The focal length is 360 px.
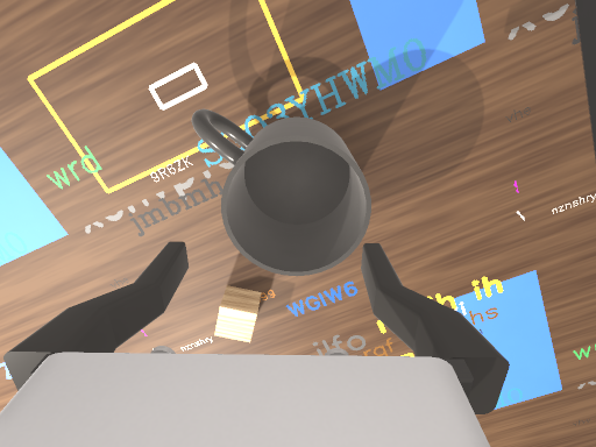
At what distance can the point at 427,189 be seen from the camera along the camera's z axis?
0.924 feet

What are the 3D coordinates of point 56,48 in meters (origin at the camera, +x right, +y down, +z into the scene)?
(-0.163, -0.118, 0.244)

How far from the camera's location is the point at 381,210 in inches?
11.37

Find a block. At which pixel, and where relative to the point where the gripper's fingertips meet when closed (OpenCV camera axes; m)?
[238, 313], offset (-0.040, 0.061, 0.160)

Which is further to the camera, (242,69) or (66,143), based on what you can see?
(66,143)

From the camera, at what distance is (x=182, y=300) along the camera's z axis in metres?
0.324

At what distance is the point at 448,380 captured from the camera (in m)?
0.061

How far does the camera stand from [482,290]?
0.318m

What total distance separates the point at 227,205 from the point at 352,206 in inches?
3.43

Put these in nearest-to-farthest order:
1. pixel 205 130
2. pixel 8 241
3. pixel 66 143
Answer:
pixel 205 130, pixel 66 143, pixel 8 241

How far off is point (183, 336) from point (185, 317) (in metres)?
0.023

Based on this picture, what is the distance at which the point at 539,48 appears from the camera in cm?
24.2

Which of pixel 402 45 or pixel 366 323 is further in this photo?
pixel 366 323

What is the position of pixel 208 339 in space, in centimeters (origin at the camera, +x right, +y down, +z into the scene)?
(-8.4, 10.9, 34.1)

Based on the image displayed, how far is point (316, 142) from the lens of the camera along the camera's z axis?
0.191 metres

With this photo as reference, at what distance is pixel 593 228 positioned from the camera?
0.966 ft

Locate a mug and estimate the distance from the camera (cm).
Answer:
[289, 193], 27.9 cm

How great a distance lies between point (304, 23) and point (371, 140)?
91mm

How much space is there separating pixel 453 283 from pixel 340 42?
217 millimetres
